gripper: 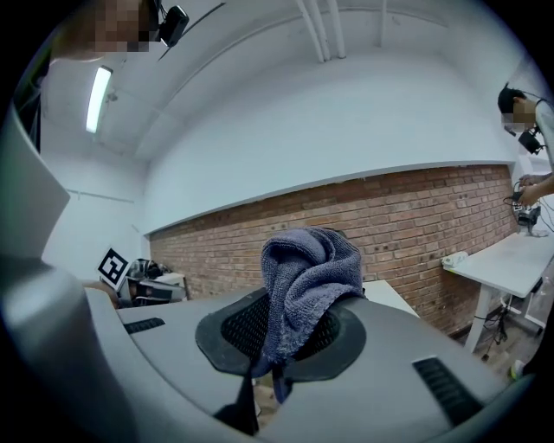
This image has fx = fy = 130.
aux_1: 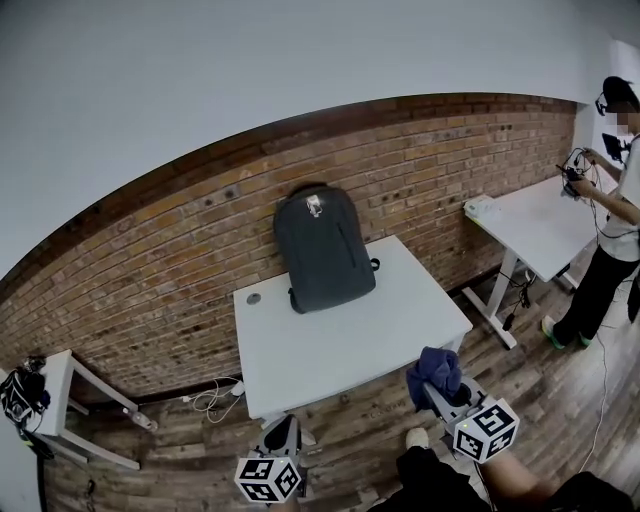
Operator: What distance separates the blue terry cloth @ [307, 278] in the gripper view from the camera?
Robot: I'd estimate 6.8 cm.
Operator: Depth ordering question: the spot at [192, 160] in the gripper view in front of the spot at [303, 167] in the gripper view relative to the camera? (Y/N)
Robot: N.
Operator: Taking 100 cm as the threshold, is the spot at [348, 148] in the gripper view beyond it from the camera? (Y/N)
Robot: N.
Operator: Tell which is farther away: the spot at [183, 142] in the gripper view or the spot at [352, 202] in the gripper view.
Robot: Probably the spot at [183, 142] in the gripper view.
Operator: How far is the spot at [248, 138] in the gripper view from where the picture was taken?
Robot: Looks like 99.5 cm.
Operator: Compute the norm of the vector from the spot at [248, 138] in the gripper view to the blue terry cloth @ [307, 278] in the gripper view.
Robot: Roughly 121.5 cm in a straight line.
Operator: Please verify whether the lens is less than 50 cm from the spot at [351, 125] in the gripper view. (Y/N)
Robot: N.
